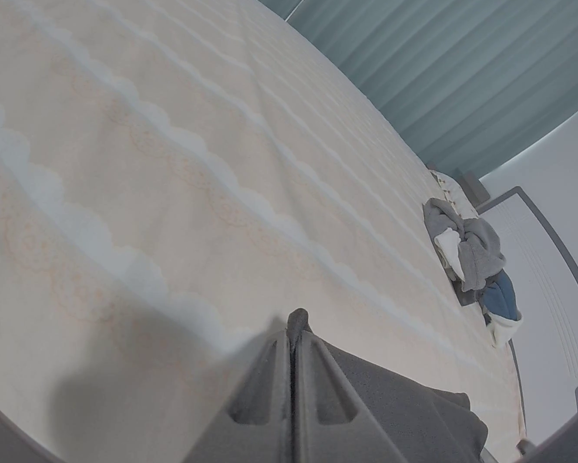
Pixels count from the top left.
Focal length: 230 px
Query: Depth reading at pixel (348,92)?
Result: Approximately 24.7 inches
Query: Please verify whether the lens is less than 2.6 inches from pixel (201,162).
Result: No
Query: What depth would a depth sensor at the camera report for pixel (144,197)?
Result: Approximately 3.6 inches
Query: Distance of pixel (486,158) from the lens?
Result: Approximately 48.7 inches
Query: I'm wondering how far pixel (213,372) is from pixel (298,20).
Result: Approximately 61.8 inches
